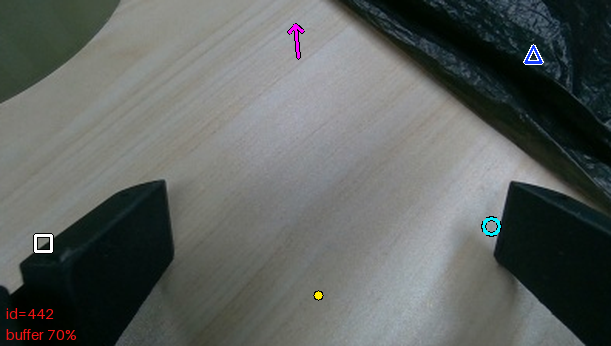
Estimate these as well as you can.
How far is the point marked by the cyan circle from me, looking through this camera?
0.101 meters
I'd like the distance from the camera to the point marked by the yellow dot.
0.092 meters
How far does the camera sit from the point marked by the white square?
0.097 meters
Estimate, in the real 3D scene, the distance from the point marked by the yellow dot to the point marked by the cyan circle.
0.056 meters
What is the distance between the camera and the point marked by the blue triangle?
0.123 meters
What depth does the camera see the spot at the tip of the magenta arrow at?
0.138 meters
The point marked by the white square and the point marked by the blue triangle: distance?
0.175 meters
